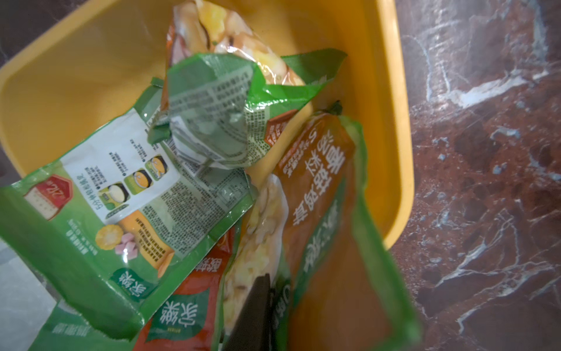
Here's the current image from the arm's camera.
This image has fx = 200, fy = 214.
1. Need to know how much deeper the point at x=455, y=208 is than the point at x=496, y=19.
Around 4.1 centimetres deeper.
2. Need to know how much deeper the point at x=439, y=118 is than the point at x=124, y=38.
Around 2.4 centimetres deeper.
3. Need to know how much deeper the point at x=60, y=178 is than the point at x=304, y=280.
Around 7.3 centimetres deeper.
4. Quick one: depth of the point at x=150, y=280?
Approximately 14.0 centimetres.
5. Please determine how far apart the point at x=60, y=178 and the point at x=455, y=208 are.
I'd say 29.7 centimetres.
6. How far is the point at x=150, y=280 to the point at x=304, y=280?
Looks like 12.9 centimetres.
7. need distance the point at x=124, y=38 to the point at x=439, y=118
Just about 20.4 centimetres.
